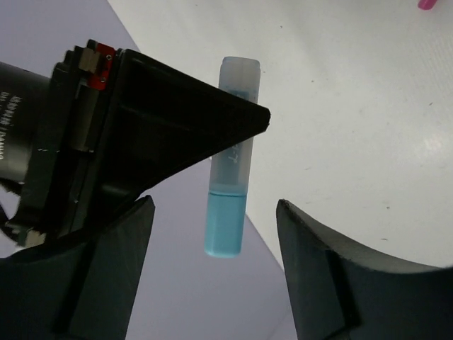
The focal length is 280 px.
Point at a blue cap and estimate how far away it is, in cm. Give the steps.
Pixel: (225, 216)
Opposite edges: (221, 257), (227, 194)
Size in the image = sqrt((227 - 221)^2 + (257 - 194)^2) = 63 px
Physical size ≈ 3.9 cm
Depth = focal length * physical size / size in the image = 280 * 3.9 / 63 = 17.3 cm
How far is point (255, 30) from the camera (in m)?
0.40
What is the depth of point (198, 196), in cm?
72.3
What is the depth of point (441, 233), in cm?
36.4
